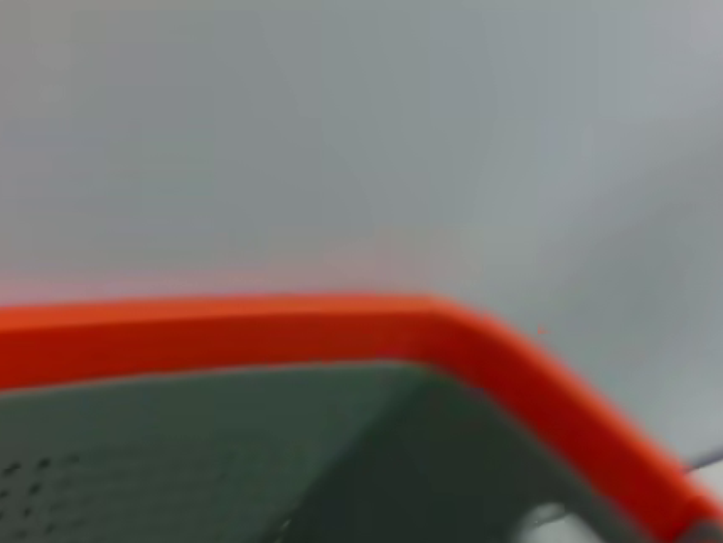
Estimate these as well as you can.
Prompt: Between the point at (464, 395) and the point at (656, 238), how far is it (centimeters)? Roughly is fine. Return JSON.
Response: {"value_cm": 17}

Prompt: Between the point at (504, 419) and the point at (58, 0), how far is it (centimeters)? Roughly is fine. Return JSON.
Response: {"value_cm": 22}

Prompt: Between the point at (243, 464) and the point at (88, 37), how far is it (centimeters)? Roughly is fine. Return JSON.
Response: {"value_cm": 18}

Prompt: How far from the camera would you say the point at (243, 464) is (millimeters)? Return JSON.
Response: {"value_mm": 368}

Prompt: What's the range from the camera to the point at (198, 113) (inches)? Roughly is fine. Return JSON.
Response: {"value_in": 11}

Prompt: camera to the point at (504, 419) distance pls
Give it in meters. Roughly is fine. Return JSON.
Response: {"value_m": 0.38}

